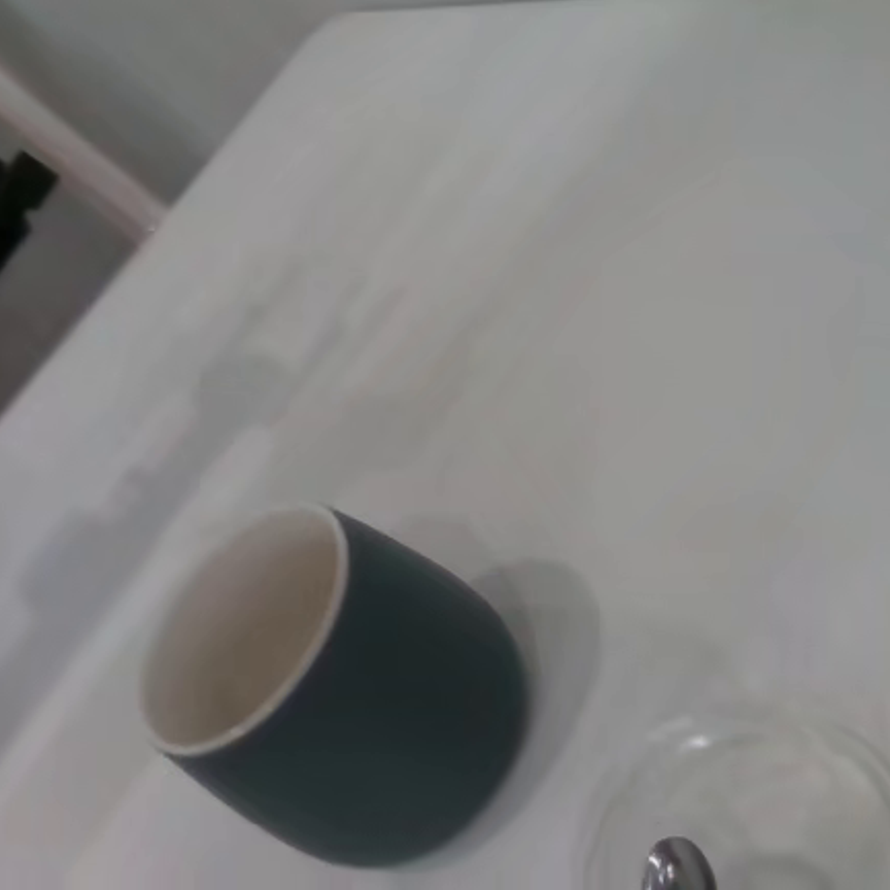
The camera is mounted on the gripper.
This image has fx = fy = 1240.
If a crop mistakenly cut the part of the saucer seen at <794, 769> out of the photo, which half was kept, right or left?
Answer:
left
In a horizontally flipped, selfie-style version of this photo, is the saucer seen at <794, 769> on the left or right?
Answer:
left
